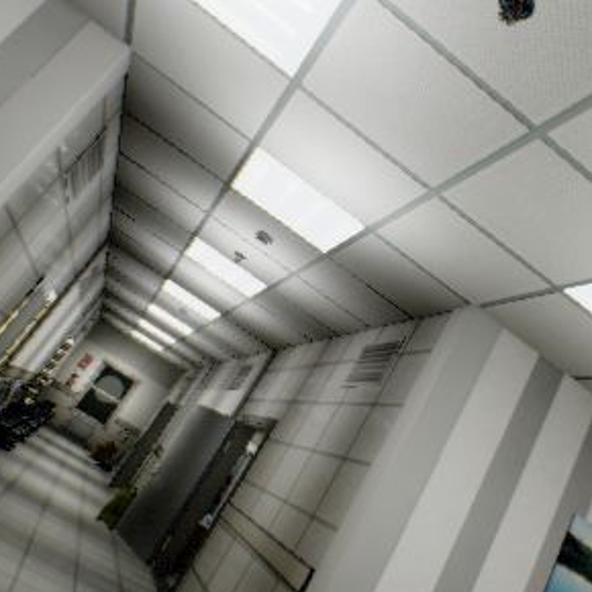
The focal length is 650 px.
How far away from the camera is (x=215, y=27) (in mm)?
3536

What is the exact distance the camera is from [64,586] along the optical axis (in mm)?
6177

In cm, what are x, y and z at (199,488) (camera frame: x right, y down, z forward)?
(-118, 251, 919)

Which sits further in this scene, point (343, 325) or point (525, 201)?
point (343, 325)

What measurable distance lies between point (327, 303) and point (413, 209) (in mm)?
2866

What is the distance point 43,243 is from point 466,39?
483cm

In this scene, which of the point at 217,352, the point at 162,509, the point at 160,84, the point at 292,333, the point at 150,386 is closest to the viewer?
the point at 160,84

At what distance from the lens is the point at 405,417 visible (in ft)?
15.4

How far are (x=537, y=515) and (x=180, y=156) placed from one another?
395cm

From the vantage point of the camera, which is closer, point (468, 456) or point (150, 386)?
point (468, 456)

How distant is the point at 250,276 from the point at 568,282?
14.4ft

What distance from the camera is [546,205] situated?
318 centimetres

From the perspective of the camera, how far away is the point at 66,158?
195 inches

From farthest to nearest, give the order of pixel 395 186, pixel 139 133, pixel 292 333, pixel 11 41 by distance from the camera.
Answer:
1. pixel 292 333
2. pixel 139 133
3. pixel 11 41
4. pixel 395 186

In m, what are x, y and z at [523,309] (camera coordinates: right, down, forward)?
(1.60, 0.09, 4.37)

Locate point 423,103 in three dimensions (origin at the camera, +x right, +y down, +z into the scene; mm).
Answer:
(631, -942, 3048)

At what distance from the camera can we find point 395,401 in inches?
202

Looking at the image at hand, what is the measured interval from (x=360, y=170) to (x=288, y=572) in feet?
9.52

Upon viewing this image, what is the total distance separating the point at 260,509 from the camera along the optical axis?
21.3ft

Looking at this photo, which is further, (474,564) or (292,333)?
(292,333)

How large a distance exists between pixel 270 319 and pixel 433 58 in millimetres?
6341

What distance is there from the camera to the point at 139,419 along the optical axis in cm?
2153

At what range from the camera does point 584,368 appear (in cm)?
464
